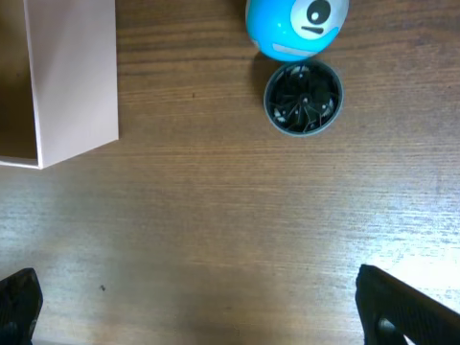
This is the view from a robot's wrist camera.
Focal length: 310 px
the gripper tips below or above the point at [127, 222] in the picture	below
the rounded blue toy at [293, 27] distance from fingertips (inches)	6.0
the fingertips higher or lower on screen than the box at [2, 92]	lower
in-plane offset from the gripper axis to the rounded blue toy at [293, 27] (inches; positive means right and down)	[2.3, -2.9]
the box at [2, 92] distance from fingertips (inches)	11.3
